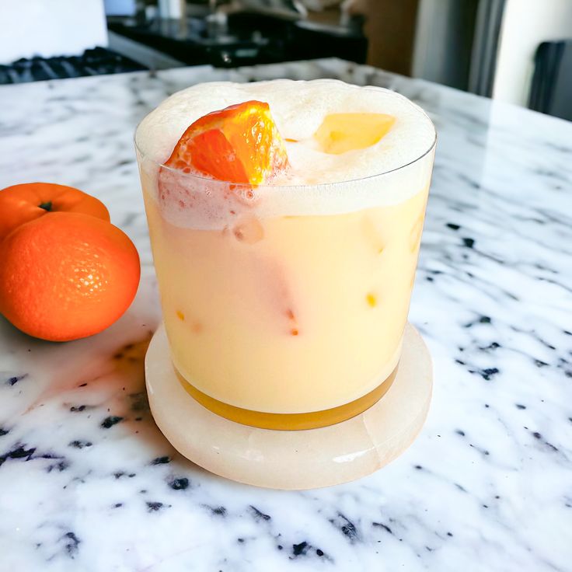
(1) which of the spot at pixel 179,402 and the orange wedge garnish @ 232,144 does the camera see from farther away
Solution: the spot at pixel 179,402
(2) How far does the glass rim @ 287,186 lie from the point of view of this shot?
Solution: 28.3 cm
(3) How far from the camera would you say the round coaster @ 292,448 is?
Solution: 32.6 cm
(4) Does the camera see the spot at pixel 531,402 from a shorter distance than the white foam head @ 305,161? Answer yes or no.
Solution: no
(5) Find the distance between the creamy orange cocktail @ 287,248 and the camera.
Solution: 29.3 cm
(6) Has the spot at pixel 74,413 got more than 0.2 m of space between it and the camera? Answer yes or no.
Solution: yes
